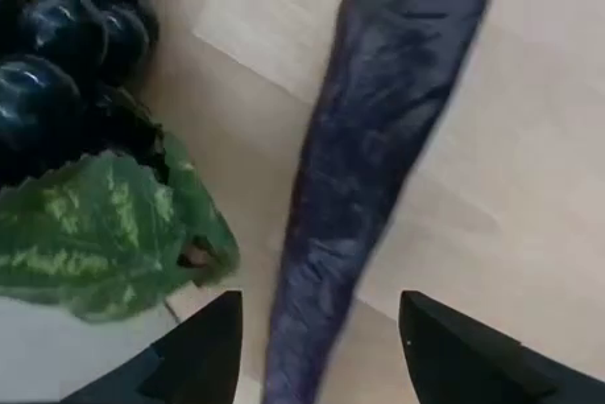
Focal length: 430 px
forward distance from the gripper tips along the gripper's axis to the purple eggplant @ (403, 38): 3.6 centimetres
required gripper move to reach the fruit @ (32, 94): 5.8 centimetres left; 5.2 centimetres up; 1.4 centimetres back
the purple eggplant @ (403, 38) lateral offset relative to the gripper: 2.1 centimetres right
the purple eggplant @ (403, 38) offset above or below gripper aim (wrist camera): 6.5 centimetres up
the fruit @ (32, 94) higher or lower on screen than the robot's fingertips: higher
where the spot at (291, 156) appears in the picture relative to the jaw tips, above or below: above
